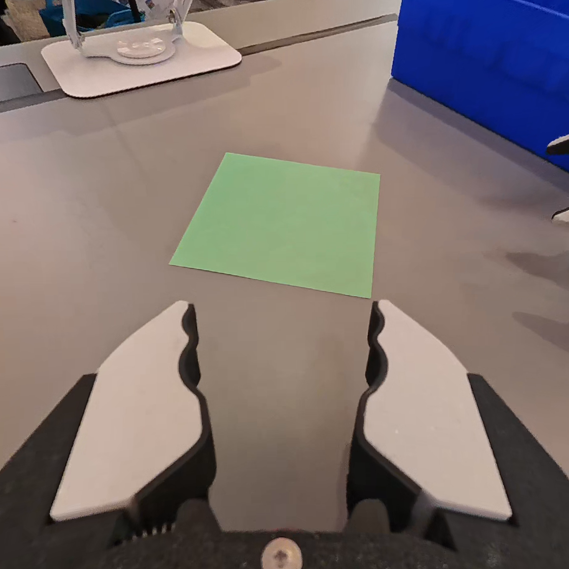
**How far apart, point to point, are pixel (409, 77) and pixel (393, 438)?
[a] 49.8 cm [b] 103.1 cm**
a

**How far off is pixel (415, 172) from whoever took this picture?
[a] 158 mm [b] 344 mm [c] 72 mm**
b

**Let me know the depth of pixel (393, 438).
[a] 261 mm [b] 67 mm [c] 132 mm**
b

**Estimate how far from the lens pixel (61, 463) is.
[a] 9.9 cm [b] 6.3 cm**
b

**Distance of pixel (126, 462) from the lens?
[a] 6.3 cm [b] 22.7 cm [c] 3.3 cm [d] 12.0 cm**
a

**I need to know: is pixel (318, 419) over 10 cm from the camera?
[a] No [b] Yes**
b

